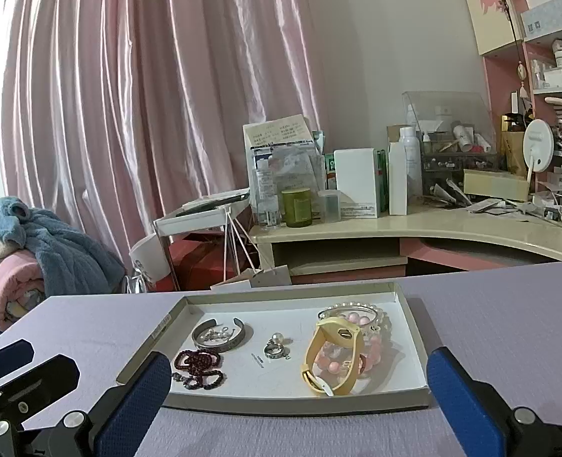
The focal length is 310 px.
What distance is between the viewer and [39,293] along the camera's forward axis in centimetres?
81.6

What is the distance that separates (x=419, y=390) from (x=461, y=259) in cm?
54.3

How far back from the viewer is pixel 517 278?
358 mm

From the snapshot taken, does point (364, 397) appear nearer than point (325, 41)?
Yes

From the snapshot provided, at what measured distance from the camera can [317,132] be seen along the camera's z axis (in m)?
0.92

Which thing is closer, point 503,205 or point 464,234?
point 464,234

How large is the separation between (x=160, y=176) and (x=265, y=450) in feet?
3.51

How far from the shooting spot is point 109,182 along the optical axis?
113.2cm

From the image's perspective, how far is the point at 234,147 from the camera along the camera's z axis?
1.10 metres

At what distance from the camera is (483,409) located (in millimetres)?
58

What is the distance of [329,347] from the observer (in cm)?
30.0

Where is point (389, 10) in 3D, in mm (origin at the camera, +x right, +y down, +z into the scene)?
(397, -865, 924)

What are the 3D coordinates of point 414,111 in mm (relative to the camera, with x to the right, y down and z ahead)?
(471, -434, 985)

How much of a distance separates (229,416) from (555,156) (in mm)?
1048

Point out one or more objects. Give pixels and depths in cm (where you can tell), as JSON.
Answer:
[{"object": "shallow grey box tray", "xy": [300, 407], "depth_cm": 21.3}, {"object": "yellow wristband", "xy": [325, 359], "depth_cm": 27.5}, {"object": "cluttered cream desk", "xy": [450, 229], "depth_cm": 65.3}, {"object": "lilac table", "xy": [550, 319], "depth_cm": 25.2}, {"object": "pink curtain", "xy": [151, 89], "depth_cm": 102.4}, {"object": "silver cuff bangle", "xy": [221, 334]}]

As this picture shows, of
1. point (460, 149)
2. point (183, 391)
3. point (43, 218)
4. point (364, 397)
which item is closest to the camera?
point (364, 397)

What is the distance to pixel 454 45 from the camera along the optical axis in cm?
92.3

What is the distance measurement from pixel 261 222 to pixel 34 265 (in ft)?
2.64
